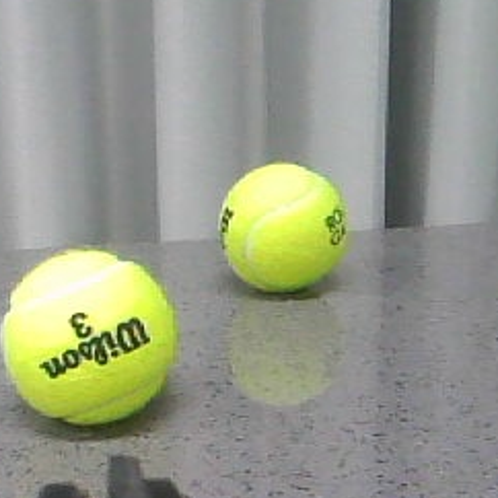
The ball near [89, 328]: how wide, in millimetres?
Around 65 millimetres.
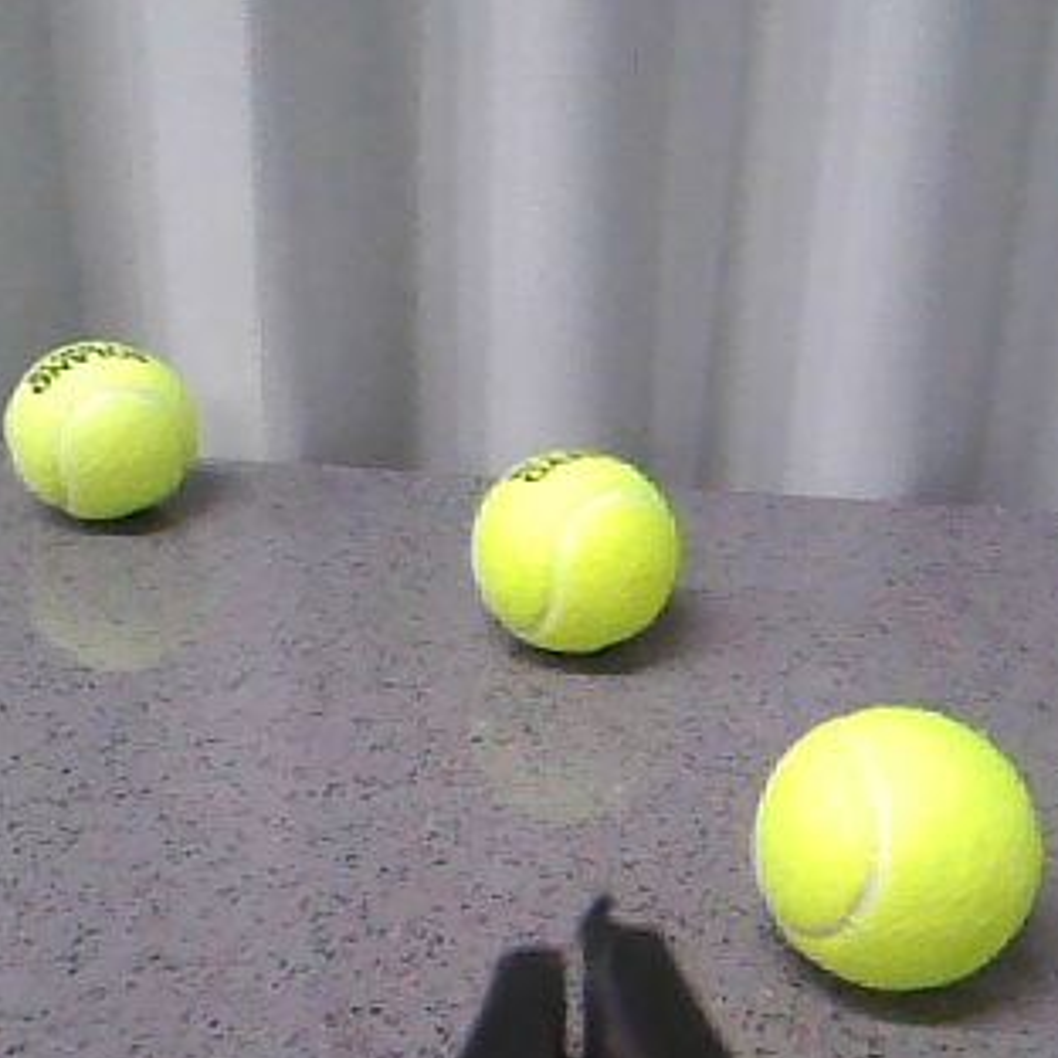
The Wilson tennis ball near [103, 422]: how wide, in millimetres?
Around 68 millimetres.
